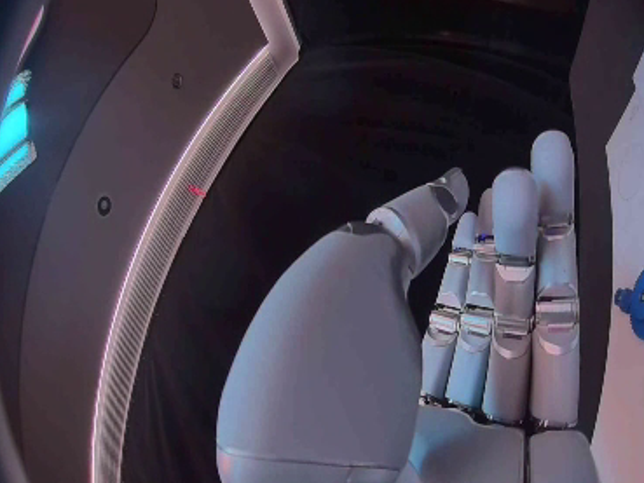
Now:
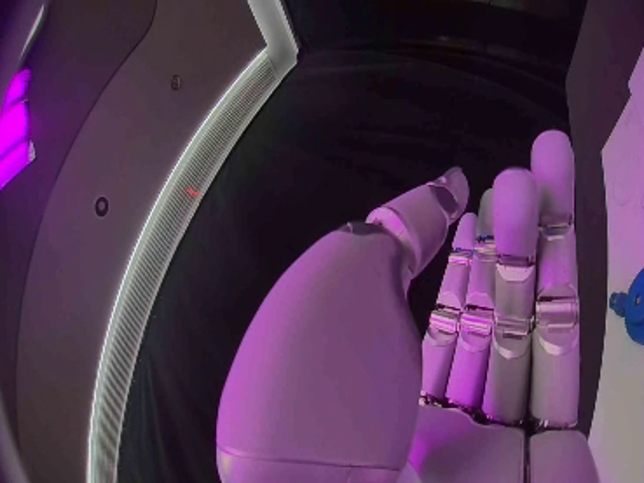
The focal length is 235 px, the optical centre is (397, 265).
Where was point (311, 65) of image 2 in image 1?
[313, 61]
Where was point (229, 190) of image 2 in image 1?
[231, 189]
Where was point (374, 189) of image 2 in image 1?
[376, 185]
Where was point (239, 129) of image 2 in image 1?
[241, 127]
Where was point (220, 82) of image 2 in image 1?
[222, 81]
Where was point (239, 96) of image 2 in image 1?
[241, 94]
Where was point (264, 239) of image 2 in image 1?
[266, 237]
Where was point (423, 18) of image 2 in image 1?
[425, 13]
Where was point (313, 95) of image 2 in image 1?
[314, 91]
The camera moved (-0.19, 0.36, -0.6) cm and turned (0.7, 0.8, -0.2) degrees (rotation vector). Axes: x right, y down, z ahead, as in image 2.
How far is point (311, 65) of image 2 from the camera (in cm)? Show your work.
Same point in image 1: (313, 61)
Lens distortion: too large to triangulate
Estimated depth ≈ 148.9 cm
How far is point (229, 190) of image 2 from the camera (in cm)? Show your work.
Same point in image 1: (231, 189)
Lens distortion: too large to triangulate
Estimated depth ≈ 120.4 cm
